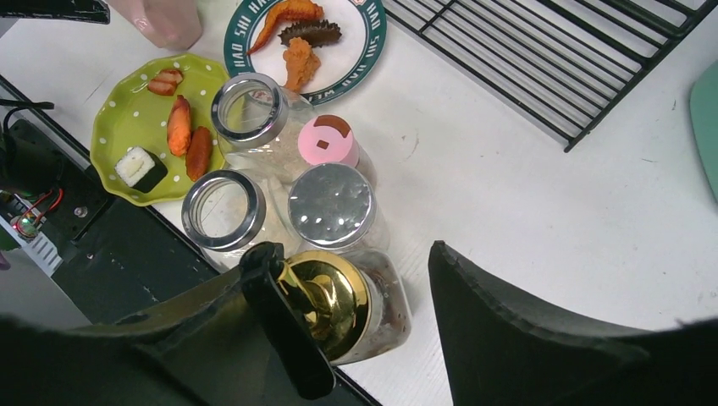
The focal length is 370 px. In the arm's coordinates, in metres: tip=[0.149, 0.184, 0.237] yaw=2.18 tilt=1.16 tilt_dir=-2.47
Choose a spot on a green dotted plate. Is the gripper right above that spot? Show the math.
Green dotted plate: pixel (130, 120)
Going straight down, the gripper lands at: (393, 284)
Gap right in the image: about -0.323 m
Gap up in the image: about 0.203 m
Image right, in the arm's axes = (cos(yaw), sin(yaw)) = (cos(2.18), sin(2.18)) = (-0.572, 0.820)
Image up, in the arm's axes = (-sin(yaw), cos(yaw)) = (-0.820, -0.572)
Move = gap right * image right + gap up * image up = -0.323 * (-0.572, 0.820) + 0.203 * (-0.820, -0.572) = (0.018, -0.381) m
Goal = tip + move = (0.149, 0.184) + (0.018, -0.381) = (0.167, -0.197) m
Distance to move = sqrt(0.018^2 + (-0.381)^2) = 0.381 m
Lined up (within 0.02 m)? 0.381 >= 0.02, so no
